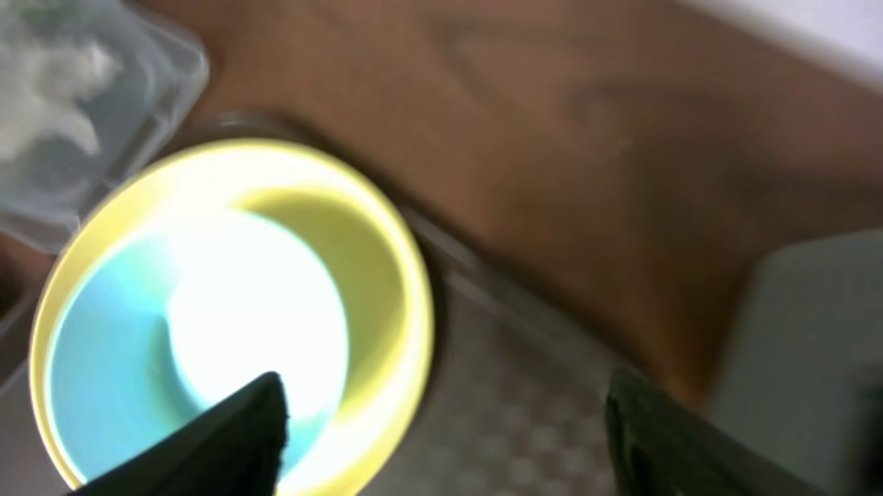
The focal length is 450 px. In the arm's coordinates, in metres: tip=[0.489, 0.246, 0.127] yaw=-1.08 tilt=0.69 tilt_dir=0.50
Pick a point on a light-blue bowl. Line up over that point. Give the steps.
Light-blue bowl: at (124, 397)
Going straight down, the gripper lands at: (439, 385)
Gap right in the image: about -0.146 m
Gap up in the image: about -0.007 m
Image right, in the arm's axes = (cos(yaw), sin(yaw)) = (cos(-1.08), sin(-1.08)) = (0.471, -0.882)
Image up, in the arm's axes = (-sin(yaw), cos(yaw)) = (0.882, 0.471)
Move = gap right * image right + gap up * image up = -0.146 * (0.471, -0.882) + (-0.007) * (0.882, 0.471) = (-0.075, 0.125) m
Target = tip + move = (0.489, 0.246) + (-0.075, 0.125) = (0.414, 0.371) m
Length of the move = sqrt((-0.075)^2 + 0.125^2) = 0.146 m
Lined up to begin with (within 0.02 m)? 0.146 >= 0.02, so no
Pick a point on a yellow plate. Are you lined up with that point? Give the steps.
Yellow plate: at (278, 179)
Going straight down, the gripper lands at: (439, 385)
Gap right in the image: about -0.086 m
Gap up in the image: about 0.104 m
Image right, in the arm's axes = (cos(yaw), sin(yaw)) = (cos(-1.08), sin(-1.08)) = (0.471, -0.882)
Image up, in the arm's axes = (-sin(yaw), cos(yaw)) = (0.882, 0.471)
Move = gap right * image right + gap up * image up = -0.086 * (0.471, -0.882) + 0.104 * (0.882, 0.471) = (0.051, 0.125) m
Target = tip + move = (0.489, 0.246) + (0.051, 0.125) = (0.540, 0.371) m
Length of the move = sqrt(0.051^2 + 0.125^2) = 0.135 m
Lined up (within 0.02 m)? 0.135 >= 0.02, so no
